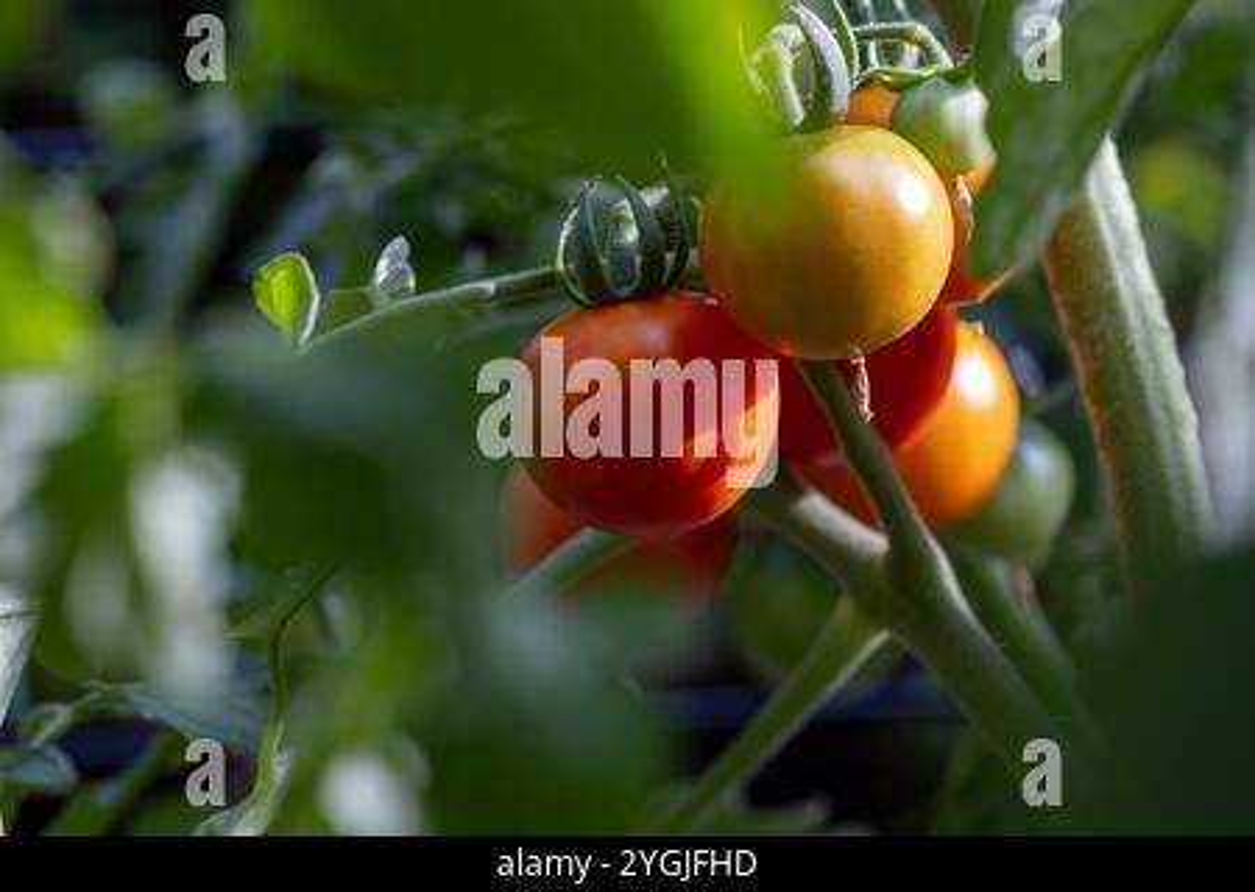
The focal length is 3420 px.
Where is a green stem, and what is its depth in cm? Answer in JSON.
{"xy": [1130, 374], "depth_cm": 44.7}
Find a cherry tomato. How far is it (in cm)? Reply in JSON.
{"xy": [656, 466], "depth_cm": 42.1}
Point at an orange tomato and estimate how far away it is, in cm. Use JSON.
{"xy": [835, 246], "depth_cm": 39.9}
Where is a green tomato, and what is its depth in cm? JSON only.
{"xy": [1024, 500], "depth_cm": 55.7}
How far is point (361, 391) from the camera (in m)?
0.253
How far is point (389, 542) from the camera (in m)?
0.252
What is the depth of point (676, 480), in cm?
42.3
